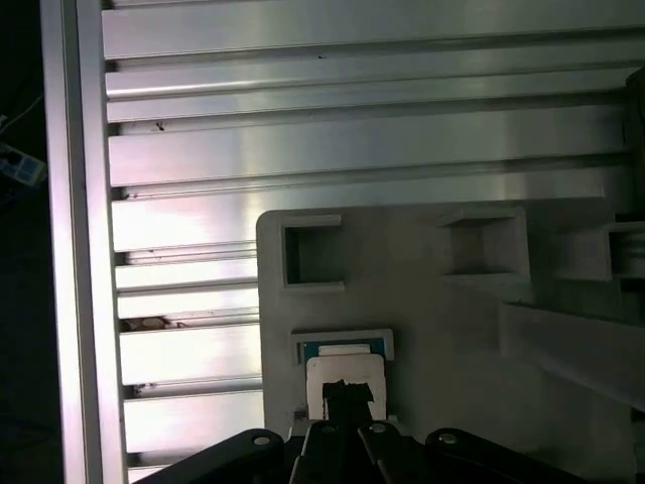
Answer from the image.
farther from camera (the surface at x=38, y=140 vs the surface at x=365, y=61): the surface at x=38, y=140
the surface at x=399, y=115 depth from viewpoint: 247 mm
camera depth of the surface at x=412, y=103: 247 mm
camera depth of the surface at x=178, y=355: 237 mm
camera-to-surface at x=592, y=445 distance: 236 mm
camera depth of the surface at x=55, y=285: 237 mm
